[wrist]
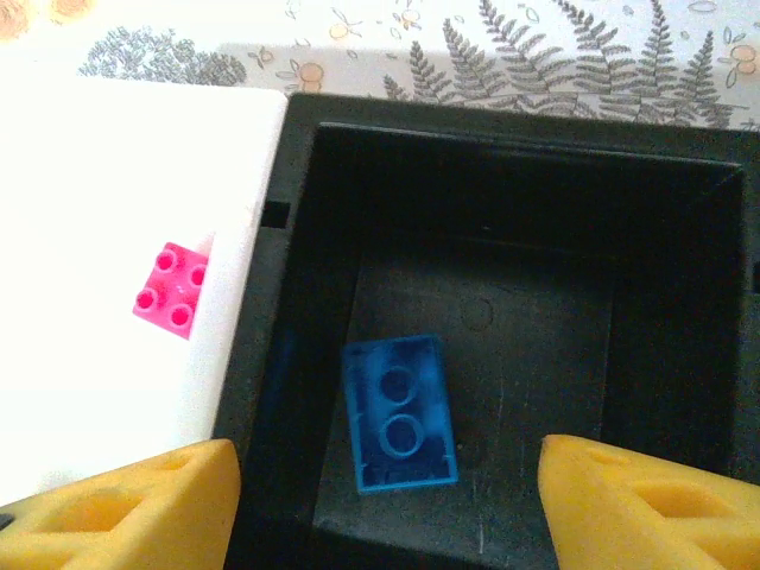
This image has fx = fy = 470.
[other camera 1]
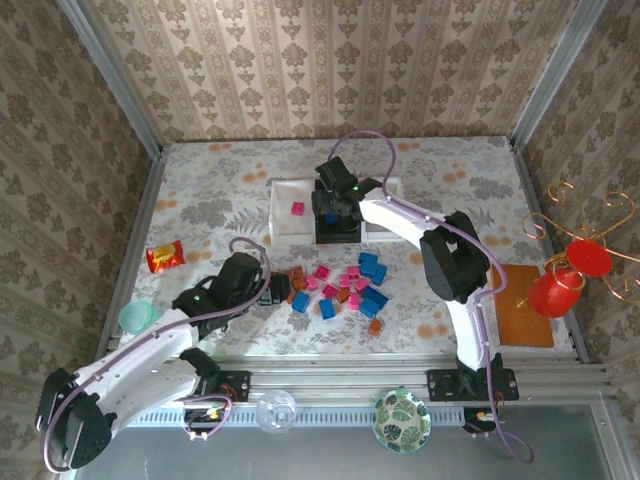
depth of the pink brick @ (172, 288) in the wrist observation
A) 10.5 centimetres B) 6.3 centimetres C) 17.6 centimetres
C
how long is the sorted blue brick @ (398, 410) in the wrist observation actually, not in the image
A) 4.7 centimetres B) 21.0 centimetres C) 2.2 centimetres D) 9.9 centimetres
A
